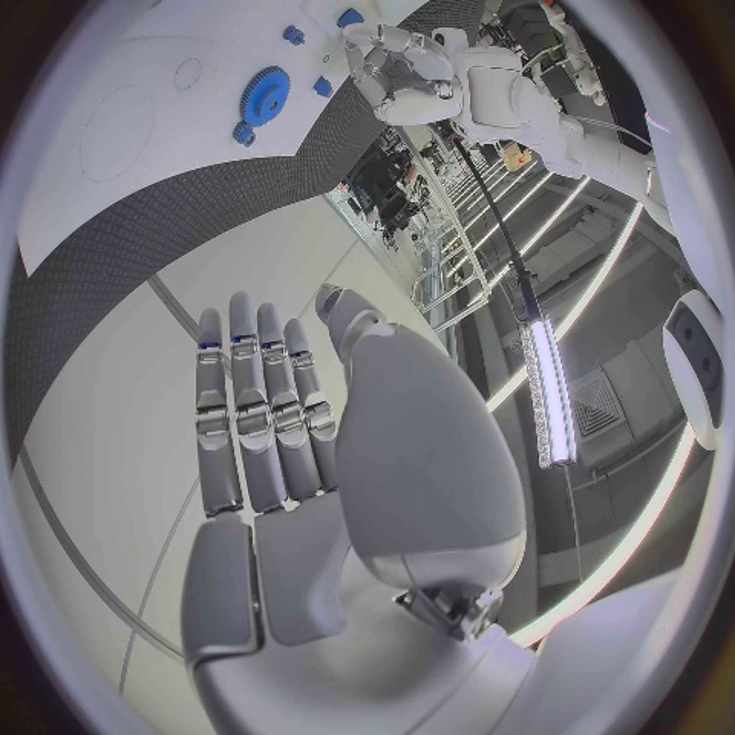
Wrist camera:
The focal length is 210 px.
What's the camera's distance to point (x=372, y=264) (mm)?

1387 mm.

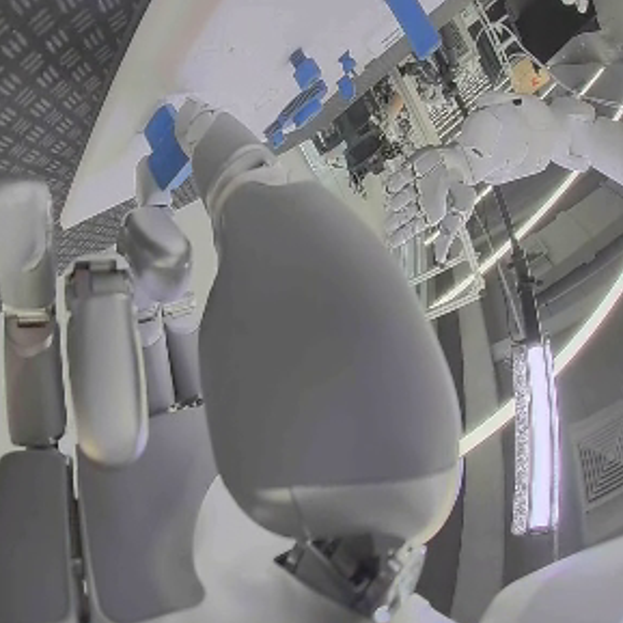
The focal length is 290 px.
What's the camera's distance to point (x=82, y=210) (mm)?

146 mm.

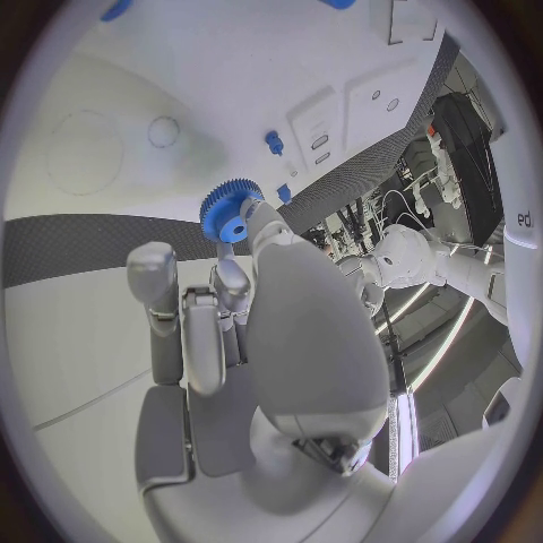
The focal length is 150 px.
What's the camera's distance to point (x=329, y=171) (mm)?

266 mm.

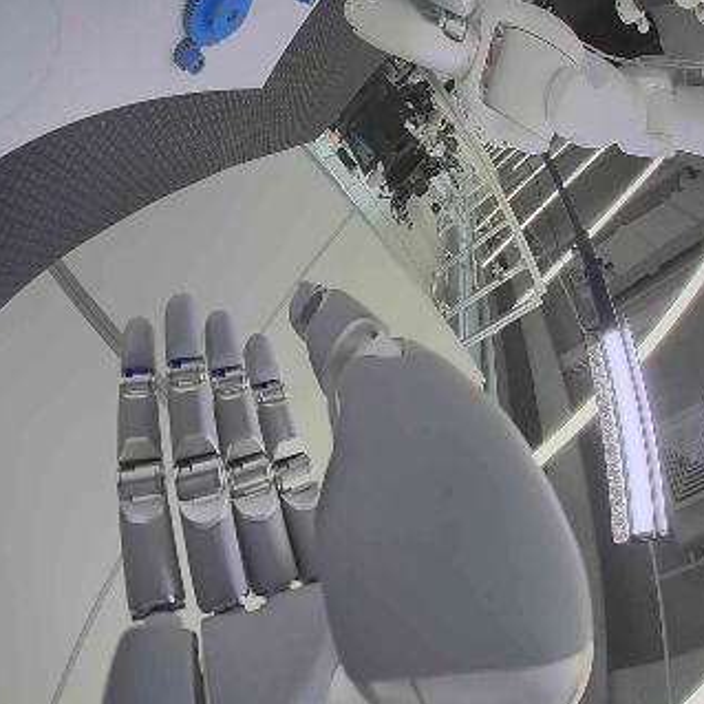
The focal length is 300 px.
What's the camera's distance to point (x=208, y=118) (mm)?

312 mm.

